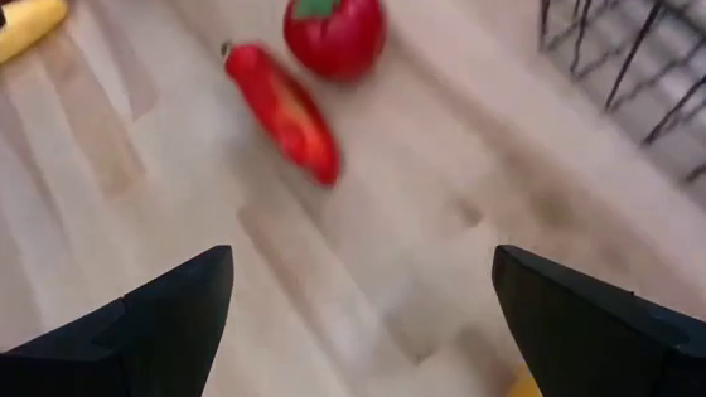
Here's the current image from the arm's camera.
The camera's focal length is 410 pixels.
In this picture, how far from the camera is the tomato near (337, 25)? 24.7 cm.
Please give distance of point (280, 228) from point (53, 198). roughly 21.6 cm
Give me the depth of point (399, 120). It's roughly 28.6 cm from the lens.
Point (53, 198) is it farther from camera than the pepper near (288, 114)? Yes.
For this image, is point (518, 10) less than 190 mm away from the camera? No.
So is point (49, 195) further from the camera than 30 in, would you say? No.
